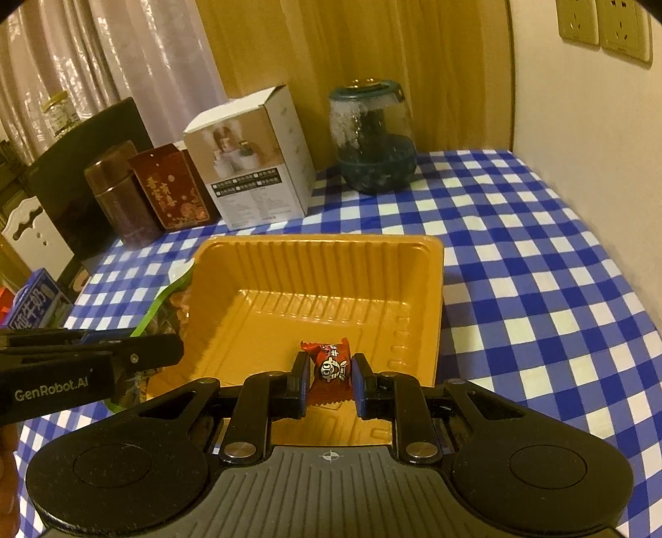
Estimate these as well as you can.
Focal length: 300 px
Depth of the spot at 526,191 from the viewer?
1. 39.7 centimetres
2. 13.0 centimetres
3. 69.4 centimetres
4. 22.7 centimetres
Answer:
1
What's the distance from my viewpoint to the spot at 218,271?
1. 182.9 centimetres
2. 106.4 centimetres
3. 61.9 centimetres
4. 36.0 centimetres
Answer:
4
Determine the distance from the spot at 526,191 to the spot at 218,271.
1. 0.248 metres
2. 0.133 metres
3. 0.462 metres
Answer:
3
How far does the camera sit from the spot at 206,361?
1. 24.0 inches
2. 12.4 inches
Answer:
2
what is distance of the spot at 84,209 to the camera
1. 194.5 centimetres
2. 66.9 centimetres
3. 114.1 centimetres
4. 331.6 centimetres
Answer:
2
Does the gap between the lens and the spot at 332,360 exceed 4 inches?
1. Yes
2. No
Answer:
1
